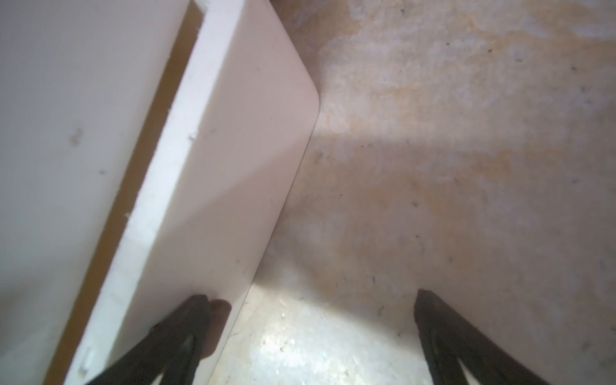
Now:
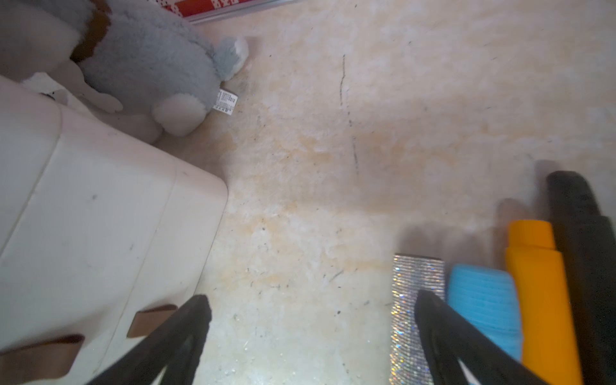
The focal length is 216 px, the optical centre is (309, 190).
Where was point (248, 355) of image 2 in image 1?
out of view
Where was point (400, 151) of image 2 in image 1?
out of view
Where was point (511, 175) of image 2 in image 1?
out of view
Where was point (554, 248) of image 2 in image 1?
out of view
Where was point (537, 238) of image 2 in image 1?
out of view
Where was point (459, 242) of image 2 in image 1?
out of view
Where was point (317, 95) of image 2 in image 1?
out of view
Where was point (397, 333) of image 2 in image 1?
out of view
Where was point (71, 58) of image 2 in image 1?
out of view
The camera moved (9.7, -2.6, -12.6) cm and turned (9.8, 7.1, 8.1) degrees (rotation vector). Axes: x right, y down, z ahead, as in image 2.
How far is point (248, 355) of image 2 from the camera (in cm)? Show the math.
Match in image 1: out of view, so can't triangulate
Depth by eye ~ 21.5 cm
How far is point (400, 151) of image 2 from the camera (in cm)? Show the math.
Match in image 1: out of view, so can't triangulate
Depth by eye ~ 22.7 cm
